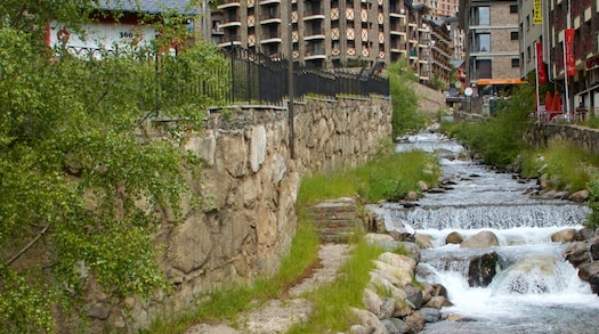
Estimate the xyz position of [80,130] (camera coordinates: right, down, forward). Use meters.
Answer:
(-2.11, -0.35, 8.31)

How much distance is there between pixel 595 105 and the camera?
43087mm

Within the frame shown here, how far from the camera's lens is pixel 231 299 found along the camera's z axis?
13289 mm

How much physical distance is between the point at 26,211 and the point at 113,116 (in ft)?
4.76

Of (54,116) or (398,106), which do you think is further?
(398,106)

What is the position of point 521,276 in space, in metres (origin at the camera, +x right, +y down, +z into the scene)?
(5.07, 2.49, 18.49)

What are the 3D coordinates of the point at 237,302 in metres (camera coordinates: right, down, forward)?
(-0.97, 2.16, 13.23)

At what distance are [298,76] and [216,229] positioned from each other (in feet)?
39.9

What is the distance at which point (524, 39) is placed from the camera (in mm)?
62357

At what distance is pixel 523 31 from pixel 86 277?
2238 inches

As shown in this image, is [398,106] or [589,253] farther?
[398,106]

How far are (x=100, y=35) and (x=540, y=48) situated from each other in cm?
4537

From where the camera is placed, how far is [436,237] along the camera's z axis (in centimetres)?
2262

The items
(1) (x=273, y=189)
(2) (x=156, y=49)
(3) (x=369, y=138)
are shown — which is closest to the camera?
(2) (x=156, y=49)

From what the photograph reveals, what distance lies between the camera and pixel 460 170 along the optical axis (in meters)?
40.6

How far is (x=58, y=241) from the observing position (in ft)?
26.6

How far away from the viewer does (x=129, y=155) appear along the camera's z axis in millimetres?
8451

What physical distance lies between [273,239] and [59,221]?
8.07m

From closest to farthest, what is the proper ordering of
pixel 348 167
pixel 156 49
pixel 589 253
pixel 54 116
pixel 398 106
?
pixel 54 116
pixel 156 49
pixel 589 253
pixel 348 167
pixel 398 106

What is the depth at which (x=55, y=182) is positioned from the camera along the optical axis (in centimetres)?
775

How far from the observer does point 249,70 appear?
16484 millimetres

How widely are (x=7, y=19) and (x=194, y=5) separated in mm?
2365

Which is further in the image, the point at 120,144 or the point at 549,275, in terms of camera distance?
the point at 549,275
